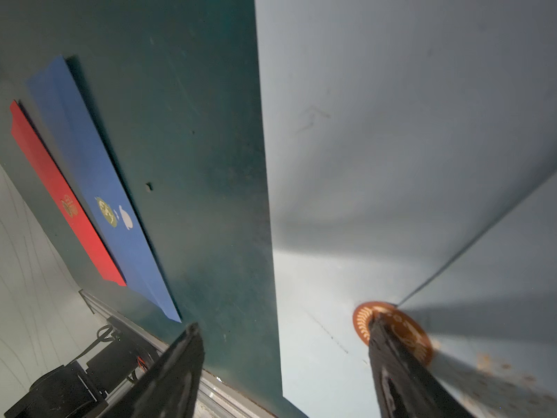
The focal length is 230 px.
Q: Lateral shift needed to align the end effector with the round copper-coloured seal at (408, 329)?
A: Right 4.8cm.
